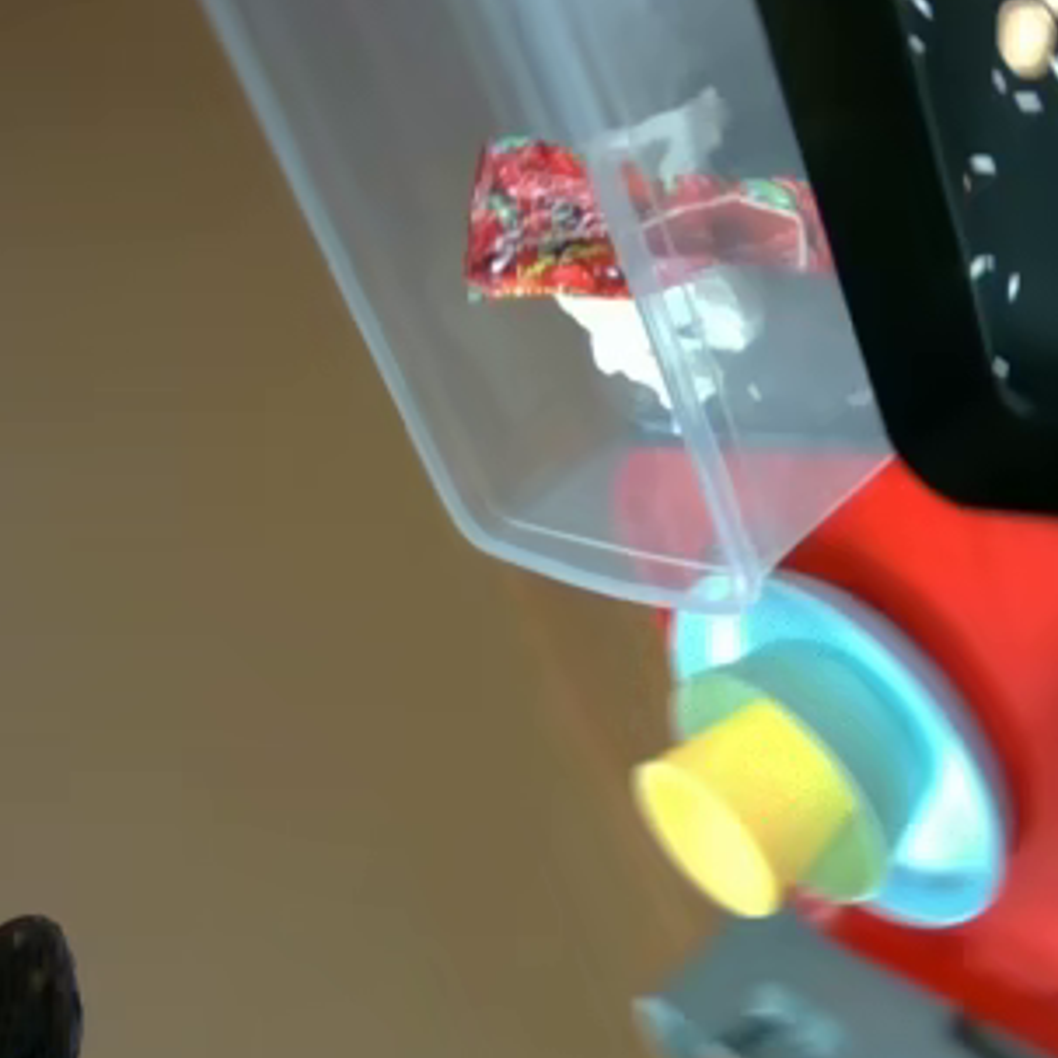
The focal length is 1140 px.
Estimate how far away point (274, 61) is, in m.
0.39
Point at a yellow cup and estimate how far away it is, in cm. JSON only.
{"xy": [748, 801], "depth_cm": 43.7}
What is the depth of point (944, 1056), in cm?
52.8
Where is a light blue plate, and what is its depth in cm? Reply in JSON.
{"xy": [944, 878], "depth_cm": 49.0}
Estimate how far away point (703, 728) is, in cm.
49.4
